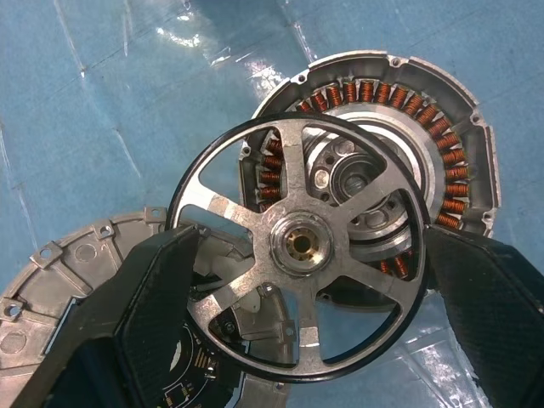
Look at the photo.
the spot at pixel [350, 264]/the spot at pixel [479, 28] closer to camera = spot at pixel [350, 264]
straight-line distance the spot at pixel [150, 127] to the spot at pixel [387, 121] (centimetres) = 11.3
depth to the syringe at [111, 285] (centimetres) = not in view
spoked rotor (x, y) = [299, 247]
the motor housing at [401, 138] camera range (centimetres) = 12.2
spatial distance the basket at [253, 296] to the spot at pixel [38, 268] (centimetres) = no basket in view
